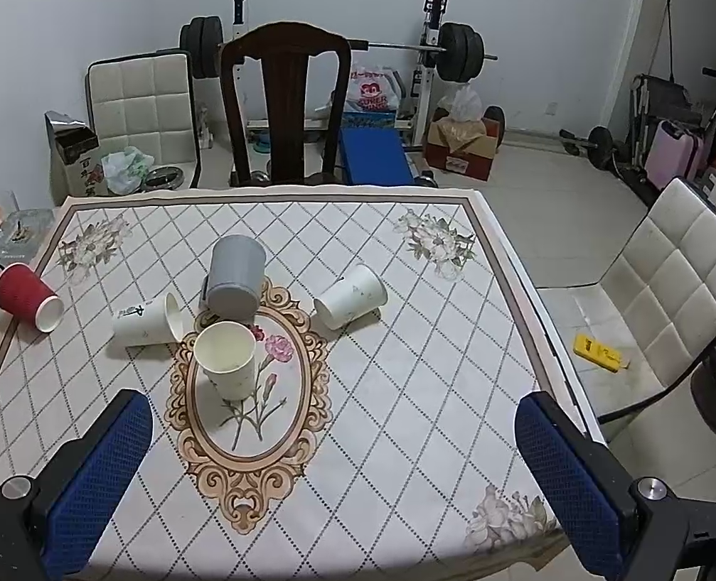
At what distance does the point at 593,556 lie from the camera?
7.3 cm

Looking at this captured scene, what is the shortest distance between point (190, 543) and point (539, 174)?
273.0 centimetres

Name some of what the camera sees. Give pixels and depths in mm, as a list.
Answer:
- red ribbed cup (27, 297): 539 mm
- grey mug (233, 275): 598 mm
- white cup (143, 319): 550 mm
- patterned table (407, 425): 549 mm

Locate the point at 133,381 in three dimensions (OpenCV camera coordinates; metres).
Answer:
(-0.310, 0.131, 0.546)

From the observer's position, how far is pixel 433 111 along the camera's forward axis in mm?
2363

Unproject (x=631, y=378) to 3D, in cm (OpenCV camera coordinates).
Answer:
(72.0, 23.7, 97.9)

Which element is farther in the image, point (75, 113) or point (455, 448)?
point (75, 113)

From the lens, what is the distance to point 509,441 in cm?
54.0

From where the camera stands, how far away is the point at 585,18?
2.177m

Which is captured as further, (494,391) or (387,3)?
(387,3)

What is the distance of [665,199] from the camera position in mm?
953

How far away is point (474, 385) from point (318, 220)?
425 mm

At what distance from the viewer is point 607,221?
7.451ft

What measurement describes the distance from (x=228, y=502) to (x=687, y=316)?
1098mm

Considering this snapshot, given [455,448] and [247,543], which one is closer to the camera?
[247,543]

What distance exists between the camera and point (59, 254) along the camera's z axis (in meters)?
0.700

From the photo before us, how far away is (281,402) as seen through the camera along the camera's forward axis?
0.556 m

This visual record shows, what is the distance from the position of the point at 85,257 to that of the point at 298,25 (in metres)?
0.975
